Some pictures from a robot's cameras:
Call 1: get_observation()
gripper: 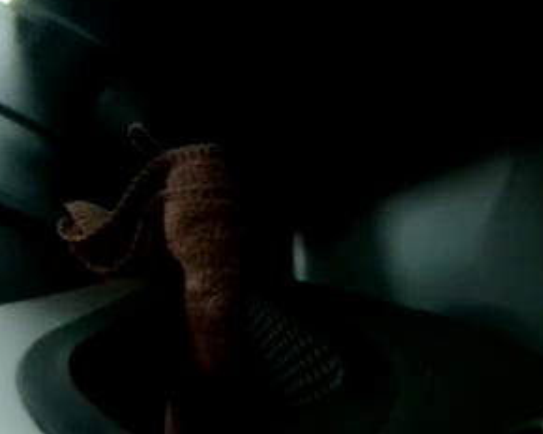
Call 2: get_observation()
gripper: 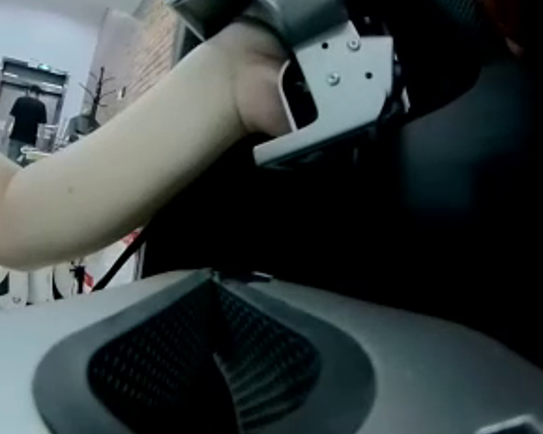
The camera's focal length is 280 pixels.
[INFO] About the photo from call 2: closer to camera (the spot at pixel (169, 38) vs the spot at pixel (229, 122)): the spot at pixel (229, 122)
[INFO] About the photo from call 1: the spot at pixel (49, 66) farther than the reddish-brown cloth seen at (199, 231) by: 3.7 cm
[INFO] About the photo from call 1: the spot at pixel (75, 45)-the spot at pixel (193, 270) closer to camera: the spot at pixel (193, 270)
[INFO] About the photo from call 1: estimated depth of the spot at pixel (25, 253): 11.9 cm
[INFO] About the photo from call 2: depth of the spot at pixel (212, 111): 14.5 cm
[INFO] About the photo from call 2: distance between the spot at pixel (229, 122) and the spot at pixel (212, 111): 1.2 cm
